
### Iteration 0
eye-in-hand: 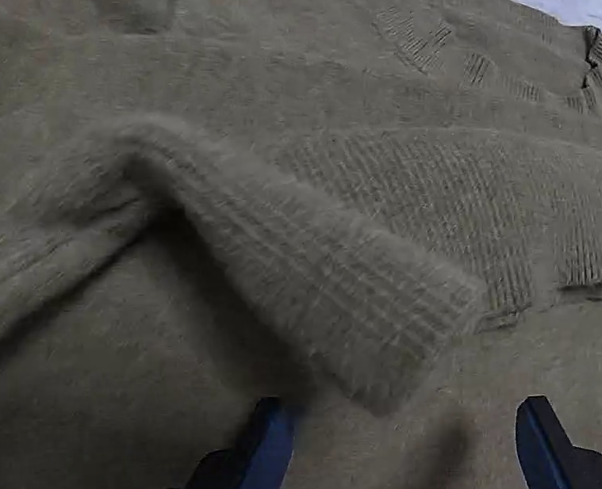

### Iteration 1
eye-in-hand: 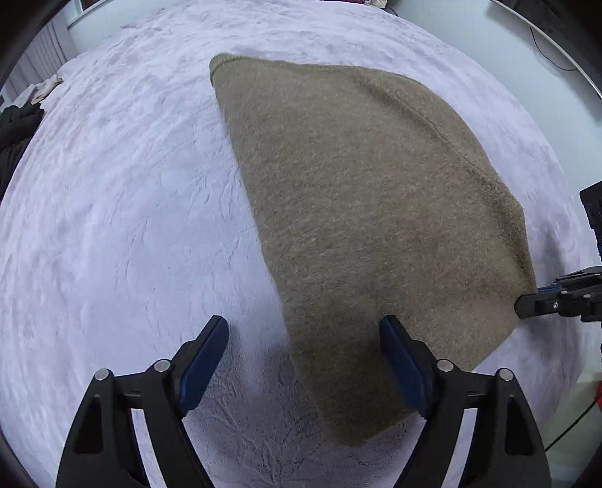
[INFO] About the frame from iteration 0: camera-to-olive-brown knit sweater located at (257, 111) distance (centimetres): 15.3
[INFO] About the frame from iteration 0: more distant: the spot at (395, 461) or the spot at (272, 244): spot at (395, 461)
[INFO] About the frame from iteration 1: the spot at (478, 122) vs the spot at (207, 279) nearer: spot at (207, 279)
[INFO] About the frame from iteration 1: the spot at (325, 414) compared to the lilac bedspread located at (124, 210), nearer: spot at (325, 414)
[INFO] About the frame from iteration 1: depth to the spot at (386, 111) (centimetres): 15.2
